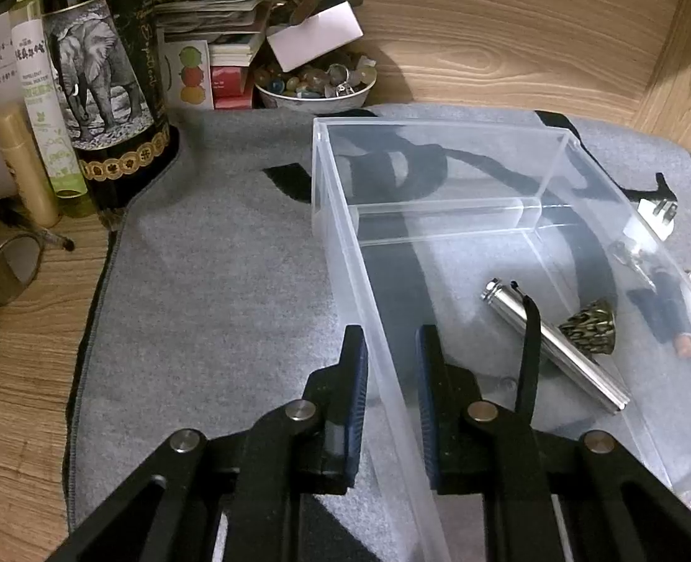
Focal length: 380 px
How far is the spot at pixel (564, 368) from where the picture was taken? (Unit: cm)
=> 17.0 centimetres
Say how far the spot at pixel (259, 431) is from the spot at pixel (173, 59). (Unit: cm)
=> 25.5 centimetres
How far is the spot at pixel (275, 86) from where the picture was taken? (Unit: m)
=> 0.270 metres
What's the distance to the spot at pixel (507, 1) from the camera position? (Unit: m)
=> 0.290 metres
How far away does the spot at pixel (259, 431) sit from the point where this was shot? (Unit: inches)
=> 3.0 inches
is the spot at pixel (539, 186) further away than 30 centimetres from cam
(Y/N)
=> N
